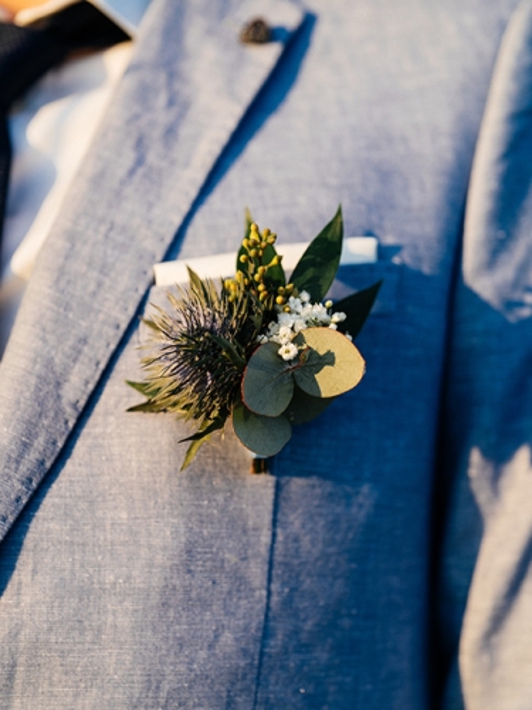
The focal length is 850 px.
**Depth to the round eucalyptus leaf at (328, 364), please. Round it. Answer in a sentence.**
In this image, the depth of the round eucalyptus leaf at (328, 364) is roughly 36 centimetres.

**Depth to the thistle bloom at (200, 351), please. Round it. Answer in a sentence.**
In this image, the depth of the thistle bloom at (200, 351) is roughly 36 centimetres.

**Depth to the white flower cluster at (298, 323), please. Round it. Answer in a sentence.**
In this image, the depth of the white flower cluster at (298, 323) is roughly 37 centimetres.

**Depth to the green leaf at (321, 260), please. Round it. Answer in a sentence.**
In this image, the depth of the green leaf at (321, 260) is roughly 39 centimetres.

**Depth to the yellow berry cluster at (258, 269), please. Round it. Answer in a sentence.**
In this image, the depth of the yellow berry cluster at (258, 269) is roughly 37 centimetres.

